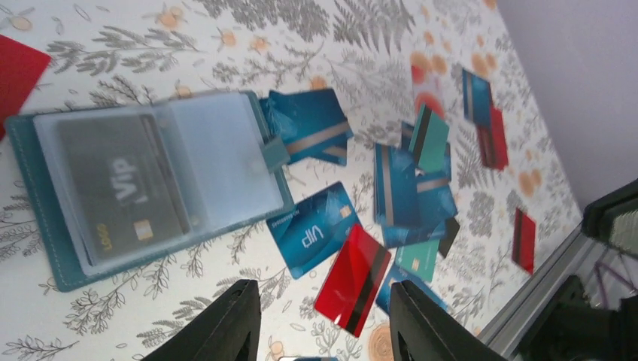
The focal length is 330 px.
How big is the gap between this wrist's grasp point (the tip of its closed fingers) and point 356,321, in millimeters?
207

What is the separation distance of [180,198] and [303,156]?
0.112m

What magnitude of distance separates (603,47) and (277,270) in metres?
0.655

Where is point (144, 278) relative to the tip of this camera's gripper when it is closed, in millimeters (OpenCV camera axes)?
(-114, 28, 110)

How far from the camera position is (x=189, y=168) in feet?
0.732

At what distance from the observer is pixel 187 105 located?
23.2 centimetres

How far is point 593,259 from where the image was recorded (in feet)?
1.825

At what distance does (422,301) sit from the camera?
75mm

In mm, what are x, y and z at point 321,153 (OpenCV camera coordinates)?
(1, -24, 301)

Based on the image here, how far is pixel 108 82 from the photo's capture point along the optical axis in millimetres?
219

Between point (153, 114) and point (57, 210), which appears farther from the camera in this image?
point (153, 114)

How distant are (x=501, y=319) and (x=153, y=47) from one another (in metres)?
0.457

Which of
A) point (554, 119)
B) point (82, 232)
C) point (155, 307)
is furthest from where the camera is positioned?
point (554, 119)

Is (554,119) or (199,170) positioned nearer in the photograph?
(199,170)

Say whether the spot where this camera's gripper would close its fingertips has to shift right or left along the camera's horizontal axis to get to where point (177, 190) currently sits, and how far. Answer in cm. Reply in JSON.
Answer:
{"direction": "left", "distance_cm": 9.7}

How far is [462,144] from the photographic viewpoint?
427mm

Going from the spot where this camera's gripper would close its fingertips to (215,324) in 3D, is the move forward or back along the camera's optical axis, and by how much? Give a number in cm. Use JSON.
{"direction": "back", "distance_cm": 3.0}

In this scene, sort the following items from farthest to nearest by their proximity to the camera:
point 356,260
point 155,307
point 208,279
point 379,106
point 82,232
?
point 379,106
point 356,260
point 208,279
point 155,307
point 82,232

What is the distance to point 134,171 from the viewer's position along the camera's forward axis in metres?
0.203

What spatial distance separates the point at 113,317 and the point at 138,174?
86mm

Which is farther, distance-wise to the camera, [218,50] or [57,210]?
[218,50]

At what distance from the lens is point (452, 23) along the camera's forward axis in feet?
1.598

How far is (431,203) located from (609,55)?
46.6 centimetres

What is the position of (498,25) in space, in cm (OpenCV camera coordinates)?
(31.6, -27.2, 57.2)

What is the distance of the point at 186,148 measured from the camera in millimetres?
225

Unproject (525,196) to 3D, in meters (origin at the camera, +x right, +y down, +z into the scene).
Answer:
(0.310, 0.026, 0.487)

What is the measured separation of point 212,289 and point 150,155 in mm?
100
